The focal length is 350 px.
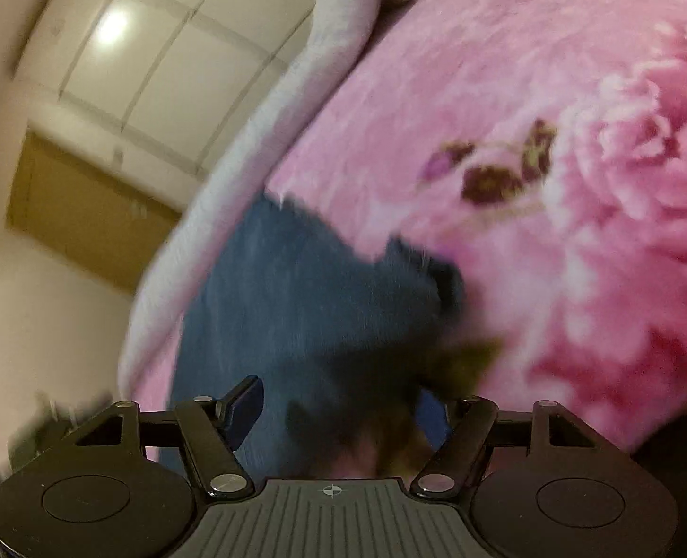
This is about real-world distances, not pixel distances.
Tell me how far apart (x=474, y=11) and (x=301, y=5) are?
169.0 centimetres

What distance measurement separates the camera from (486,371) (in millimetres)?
155

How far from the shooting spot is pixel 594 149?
14.9 cm

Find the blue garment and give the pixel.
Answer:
(276,300)

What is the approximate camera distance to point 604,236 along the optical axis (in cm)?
13.0

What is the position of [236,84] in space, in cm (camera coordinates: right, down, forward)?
(-58.5, -109.5, 169.9)

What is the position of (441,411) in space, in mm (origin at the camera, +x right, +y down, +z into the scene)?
(28, 38, 94)

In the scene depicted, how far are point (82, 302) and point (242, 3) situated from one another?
82.17 inches

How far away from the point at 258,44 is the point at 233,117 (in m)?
0.46

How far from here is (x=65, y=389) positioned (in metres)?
1.47

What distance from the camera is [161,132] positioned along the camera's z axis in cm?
172.6

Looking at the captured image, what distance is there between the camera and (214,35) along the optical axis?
153.0 centimetres

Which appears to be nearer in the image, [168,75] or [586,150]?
[586,150]

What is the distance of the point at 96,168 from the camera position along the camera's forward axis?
1.67 m

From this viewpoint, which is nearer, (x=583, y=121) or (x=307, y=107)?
(x=583, y=121)

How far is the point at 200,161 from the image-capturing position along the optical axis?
73.48 inches

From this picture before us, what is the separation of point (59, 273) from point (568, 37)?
8.665 feet

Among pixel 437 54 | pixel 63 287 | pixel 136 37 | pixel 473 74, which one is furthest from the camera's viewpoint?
pixel 63 287
